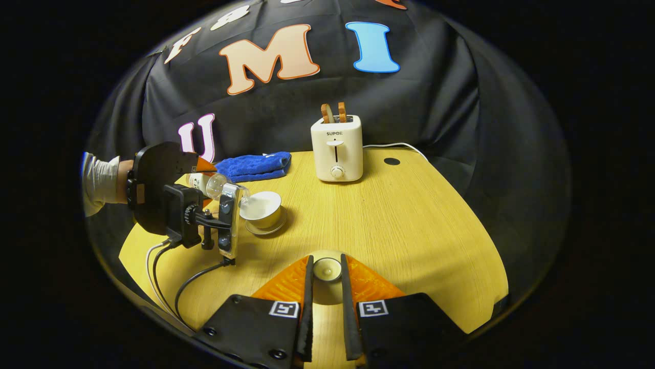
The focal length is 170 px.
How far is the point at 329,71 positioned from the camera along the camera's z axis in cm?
44.4

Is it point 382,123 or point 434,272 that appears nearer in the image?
point 434,272

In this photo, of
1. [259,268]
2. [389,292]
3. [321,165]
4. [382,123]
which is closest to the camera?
[389,292]

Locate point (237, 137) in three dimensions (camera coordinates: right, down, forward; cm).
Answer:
(-41.4, -26.4, 63.0)

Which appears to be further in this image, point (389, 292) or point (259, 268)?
point (259, 268)

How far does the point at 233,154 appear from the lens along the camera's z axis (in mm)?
683

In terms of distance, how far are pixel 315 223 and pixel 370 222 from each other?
0.11 metres

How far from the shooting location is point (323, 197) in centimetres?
39.0

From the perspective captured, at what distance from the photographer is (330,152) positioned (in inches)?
15.04

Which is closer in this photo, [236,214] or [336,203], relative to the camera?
[236,214]

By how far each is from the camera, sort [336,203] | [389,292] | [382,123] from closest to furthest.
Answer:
[389,292] < [336,203] < [382,123]

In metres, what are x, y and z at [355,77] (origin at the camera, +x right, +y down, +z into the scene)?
(0.096, -0.446, 0.450)

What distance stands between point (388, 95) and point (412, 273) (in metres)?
0.59

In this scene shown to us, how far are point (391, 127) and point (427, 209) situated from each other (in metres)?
0.38

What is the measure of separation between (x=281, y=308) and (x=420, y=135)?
667mm

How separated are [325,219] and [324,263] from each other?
0.642 ft

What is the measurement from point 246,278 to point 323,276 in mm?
183

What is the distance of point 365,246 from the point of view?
0.835ft

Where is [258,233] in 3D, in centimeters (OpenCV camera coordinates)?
(-13.5, 9.9, 28.6)

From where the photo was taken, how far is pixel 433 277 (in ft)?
0.57

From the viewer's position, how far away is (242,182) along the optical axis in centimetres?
51.4

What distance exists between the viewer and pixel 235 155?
68.6cm

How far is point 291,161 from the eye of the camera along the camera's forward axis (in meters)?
0.60
